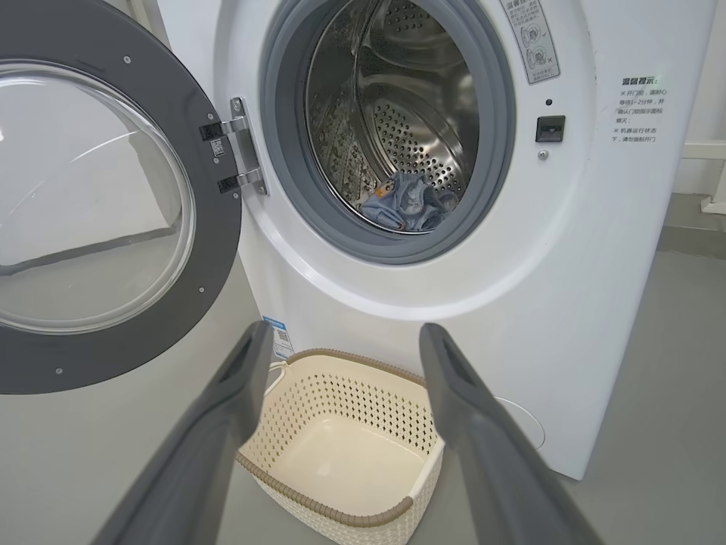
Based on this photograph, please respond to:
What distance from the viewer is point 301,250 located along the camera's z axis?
1.878 ft

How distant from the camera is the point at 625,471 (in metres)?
0.500

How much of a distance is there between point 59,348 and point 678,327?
1.007 meters

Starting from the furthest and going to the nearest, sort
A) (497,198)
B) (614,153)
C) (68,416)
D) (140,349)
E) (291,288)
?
(68,416) → (291,288) → (140,349) → (497,198) → (614,153)

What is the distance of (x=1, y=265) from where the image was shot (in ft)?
1.088

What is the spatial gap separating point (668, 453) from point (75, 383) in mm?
781

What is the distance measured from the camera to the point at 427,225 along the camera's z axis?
578 millimetres

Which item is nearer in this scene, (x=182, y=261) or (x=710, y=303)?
(x=182, y=261)

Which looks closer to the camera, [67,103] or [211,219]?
[67,103]

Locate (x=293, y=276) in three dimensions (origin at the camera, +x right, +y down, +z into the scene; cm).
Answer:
(-11.2, 0.7, 59.0)

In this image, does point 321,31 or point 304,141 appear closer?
point 321,31

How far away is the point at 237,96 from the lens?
0.487 metres

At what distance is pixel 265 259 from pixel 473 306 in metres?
0.343

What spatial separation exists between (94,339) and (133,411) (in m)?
0.377

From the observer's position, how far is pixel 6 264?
1.100 feet

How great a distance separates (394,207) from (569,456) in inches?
15.77

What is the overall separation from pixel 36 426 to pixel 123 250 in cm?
59.9

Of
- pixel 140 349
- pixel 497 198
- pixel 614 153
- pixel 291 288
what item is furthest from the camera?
pixel 291 288

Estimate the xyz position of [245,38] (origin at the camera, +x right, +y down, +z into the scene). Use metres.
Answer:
(-0.142, -0.285, 0.433)

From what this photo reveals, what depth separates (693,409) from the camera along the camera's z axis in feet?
1.869

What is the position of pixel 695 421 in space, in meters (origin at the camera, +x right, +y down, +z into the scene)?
(0.481, 0.216, 0.550)

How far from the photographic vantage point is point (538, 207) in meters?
0.357

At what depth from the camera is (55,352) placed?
1.307 ft
